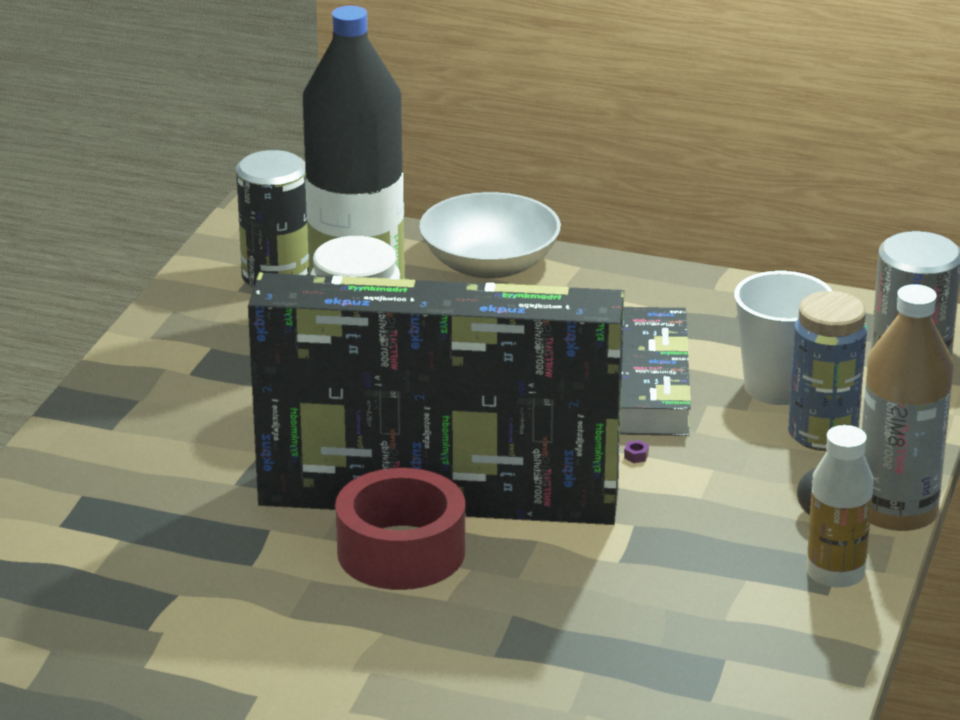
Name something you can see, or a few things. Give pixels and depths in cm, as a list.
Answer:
- box (439,391): 220.9 cm
- nut (636,451): 233.8 cm

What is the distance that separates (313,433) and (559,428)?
0.20 meters

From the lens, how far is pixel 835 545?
2165mm

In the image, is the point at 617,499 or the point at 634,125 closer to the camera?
the point at 617,499

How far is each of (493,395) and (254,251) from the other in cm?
44.8

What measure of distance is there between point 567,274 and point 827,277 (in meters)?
0.41

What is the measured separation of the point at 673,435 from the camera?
2.38 m

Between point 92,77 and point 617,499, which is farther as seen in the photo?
point 92,77

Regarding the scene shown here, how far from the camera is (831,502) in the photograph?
214.6cm

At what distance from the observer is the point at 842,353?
2.30 meters

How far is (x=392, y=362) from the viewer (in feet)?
7.22

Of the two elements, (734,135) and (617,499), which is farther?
(734,135)

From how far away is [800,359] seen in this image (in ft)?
7.61

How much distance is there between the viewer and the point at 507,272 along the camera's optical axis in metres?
2.59

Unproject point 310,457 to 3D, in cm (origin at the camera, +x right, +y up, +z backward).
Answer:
(-14.0, -8.1, -225.5)

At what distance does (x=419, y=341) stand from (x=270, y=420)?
0.15 metres

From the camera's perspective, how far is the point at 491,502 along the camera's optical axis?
88.98 inches

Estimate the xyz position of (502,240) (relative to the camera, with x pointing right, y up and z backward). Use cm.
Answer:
(2.2, 11.7, -267.2)
